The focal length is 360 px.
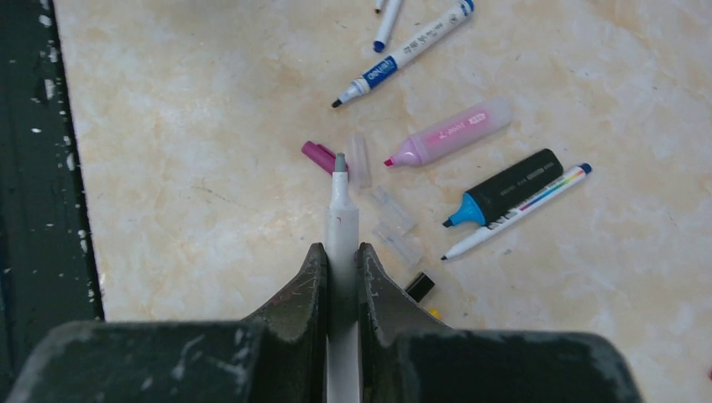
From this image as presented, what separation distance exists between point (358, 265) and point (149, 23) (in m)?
0.30

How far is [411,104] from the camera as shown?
0.945 ft

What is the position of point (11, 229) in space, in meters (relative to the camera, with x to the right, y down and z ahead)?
(-0.264, 0.020, 0.274)

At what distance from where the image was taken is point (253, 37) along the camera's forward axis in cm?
29.8

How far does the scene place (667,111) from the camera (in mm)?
285

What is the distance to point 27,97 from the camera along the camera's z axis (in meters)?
0.29

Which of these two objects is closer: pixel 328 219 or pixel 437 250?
pixel 328 219

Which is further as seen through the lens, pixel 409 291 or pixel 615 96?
pixel 615 96

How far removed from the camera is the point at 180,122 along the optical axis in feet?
0.94

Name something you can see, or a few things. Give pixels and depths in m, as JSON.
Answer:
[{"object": "black highlighter", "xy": [508, 187], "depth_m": 0.263}, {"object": "white marker", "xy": [342, 206], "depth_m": 0.130}, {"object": "pink highlighter", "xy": [448, 133], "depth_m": 0.269}, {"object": "purple cap", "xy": [317, 154], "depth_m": 0.273}, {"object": "blue-and-white marker", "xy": [407, 50], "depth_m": 0.279}]

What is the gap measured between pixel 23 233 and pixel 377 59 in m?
0.31

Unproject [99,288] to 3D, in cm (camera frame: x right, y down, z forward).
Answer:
(-19.3, 6.4, 27.0)

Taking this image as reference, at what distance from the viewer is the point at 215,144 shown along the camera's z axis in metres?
0.28

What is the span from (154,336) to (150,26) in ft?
1.14

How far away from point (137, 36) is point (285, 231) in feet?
0.68

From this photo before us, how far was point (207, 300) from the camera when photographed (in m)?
0.27

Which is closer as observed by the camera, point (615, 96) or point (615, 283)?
point (615, 283)

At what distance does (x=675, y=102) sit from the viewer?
0.938 ft
